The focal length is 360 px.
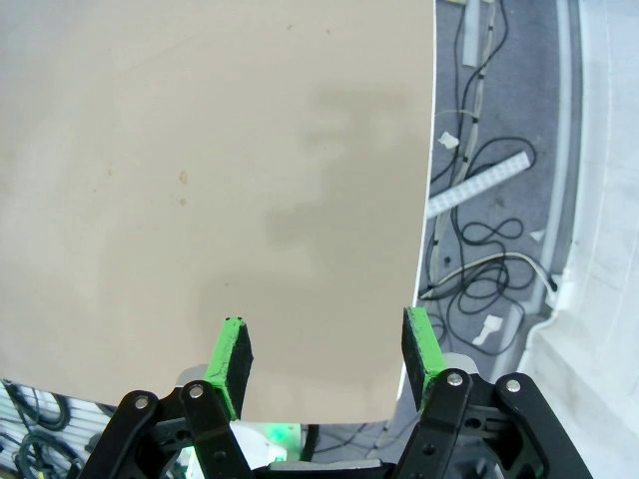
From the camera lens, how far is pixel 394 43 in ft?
0.923

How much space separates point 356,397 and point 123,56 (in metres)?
0.434

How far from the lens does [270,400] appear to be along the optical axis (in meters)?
0.386

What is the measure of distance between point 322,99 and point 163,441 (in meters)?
0.280

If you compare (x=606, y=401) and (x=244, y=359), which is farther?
(x=606, y=401)

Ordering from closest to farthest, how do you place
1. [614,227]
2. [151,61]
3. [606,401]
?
[151,61], [606,401], [614,227]

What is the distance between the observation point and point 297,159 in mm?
309

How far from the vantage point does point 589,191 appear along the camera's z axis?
3.598 feet

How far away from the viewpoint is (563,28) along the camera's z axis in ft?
3.370

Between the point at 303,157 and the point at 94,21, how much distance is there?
0.256 m

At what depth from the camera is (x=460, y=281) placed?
1348 mm

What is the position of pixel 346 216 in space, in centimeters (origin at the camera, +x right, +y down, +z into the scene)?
(2.4, -2.7, 32.6)

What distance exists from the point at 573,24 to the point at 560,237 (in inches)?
35.52

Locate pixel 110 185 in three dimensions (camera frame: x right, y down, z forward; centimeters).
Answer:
(-20.2, -5.9, 30.5)

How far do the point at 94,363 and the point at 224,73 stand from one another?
0.359 metres

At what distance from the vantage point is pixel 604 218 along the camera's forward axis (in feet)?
3.318

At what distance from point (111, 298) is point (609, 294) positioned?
135.5 cm

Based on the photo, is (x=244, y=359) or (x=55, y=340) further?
(x=55, y=340)

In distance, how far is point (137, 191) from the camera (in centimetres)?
30.9

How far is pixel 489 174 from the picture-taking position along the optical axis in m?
1.229

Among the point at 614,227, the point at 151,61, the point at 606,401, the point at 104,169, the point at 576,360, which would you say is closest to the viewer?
the point at 151,61

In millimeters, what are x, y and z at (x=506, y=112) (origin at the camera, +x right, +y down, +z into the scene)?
(694, -498, 1161)
